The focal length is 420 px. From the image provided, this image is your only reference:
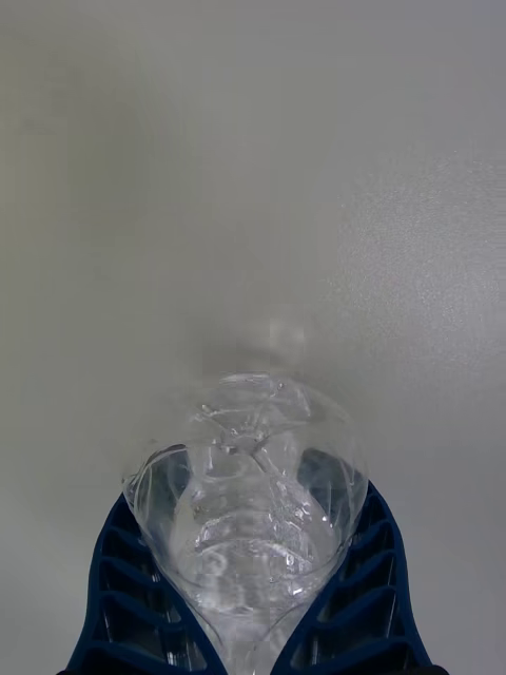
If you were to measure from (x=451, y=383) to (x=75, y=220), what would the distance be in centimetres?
13.9

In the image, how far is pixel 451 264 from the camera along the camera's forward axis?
12.8 cm

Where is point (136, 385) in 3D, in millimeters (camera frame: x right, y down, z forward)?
(-43, 17, 154)

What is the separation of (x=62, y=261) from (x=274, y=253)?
7.5cm

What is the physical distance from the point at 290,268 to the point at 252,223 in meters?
0.019

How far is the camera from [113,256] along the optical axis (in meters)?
0.145

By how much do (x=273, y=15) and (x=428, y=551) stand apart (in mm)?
183

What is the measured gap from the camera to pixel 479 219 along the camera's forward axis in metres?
0.124

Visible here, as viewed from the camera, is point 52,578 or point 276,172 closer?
point 276,172

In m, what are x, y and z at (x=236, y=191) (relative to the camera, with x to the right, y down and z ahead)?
(-0.005, -0.048, 0.134)

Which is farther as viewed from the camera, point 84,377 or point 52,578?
point 52,578

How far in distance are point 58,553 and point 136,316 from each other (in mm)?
110

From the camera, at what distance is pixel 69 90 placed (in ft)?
0.435

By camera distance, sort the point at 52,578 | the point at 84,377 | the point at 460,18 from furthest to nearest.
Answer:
the point at 52,578 > the point at 84,377 > the point at 460,18

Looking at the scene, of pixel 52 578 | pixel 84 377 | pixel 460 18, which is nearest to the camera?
pixel 460 18

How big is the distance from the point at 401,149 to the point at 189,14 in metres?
0.075

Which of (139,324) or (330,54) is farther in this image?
(139,324)

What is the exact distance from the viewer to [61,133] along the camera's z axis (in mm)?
136

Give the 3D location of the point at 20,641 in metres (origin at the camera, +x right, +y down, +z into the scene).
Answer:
(-0.106, 0.138, 0.188)

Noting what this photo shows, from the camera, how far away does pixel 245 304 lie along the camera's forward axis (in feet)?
0.468

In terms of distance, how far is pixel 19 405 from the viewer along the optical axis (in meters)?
0.162

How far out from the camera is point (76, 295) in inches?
5.85

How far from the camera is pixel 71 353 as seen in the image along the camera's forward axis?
0.154 m
